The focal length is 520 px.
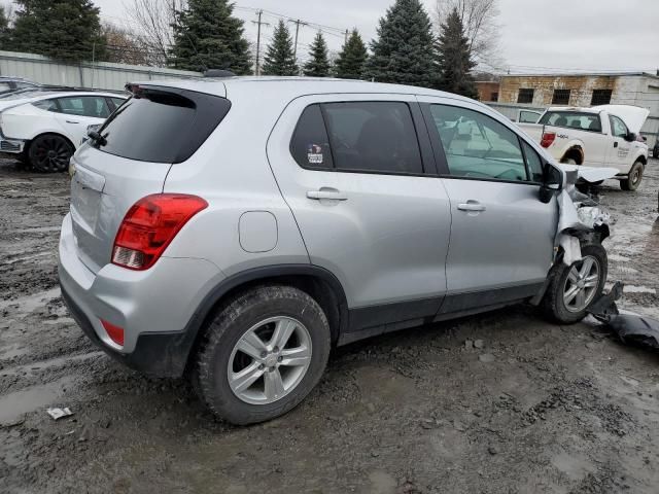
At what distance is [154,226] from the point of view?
229cm

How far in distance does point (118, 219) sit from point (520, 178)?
8.92 feet

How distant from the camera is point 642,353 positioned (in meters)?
3.95

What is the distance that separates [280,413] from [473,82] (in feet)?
136

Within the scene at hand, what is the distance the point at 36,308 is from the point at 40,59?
87.3 feet

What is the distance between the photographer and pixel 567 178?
406cm

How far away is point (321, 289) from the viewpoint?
2832 mm

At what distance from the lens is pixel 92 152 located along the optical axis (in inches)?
114

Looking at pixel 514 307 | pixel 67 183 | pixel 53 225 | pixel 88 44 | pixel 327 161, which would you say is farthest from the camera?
pixel 88 44

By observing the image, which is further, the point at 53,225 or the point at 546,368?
the point at 53,225

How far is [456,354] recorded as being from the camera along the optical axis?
12.3ft

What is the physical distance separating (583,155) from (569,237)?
9.22 m

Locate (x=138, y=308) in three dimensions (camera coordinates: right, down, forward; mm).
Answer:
(-852, 273, 2312)

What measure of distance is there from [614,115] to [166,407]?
13247 mm

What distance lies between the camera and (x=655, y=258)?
22.4ft

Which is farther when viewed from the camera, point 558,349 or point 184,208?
point 558,349

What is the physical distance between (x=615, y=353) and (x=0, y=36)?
4326 cm

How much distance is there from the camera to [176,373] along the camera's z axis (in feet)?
8.19

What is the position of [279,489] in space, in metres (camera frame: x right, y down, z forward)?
(-0.23, 1.11, 2.37)

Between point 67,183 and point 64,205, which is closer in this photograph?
point 64,205

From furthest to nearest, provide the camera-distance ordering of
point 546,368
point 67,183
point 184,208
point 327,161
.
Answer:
point 67,183
point 546,368
point 327,161
point 184,208

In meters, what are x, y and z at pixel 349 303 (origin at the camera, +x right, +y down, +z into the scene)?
(0.11, 0.31, 2.90)

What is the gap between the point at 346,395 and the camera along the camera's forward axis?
313cm
